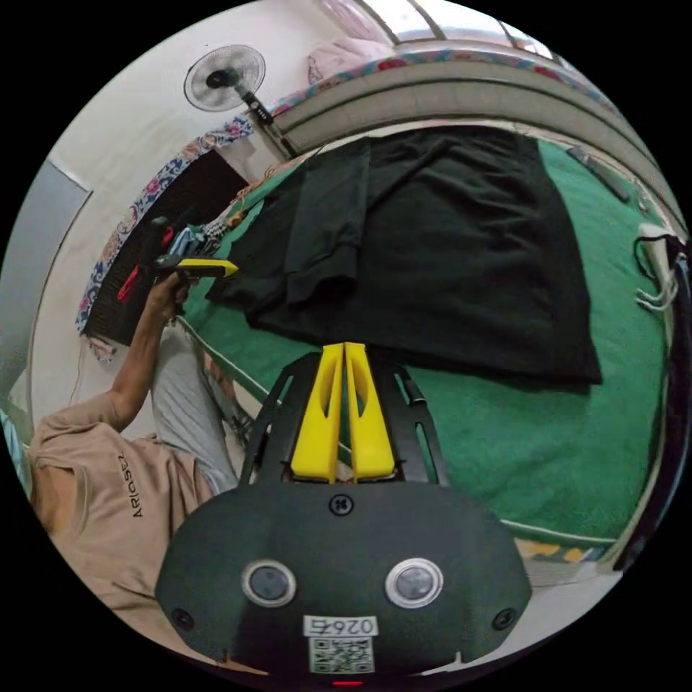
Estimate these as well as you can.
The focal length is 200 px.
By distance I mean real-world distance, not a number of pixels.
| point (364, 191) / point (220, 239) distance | 70.5 cm. |
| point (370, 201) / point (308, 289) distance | 20.3 cm. |
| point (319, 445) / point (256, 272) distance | 39.6 cm. |
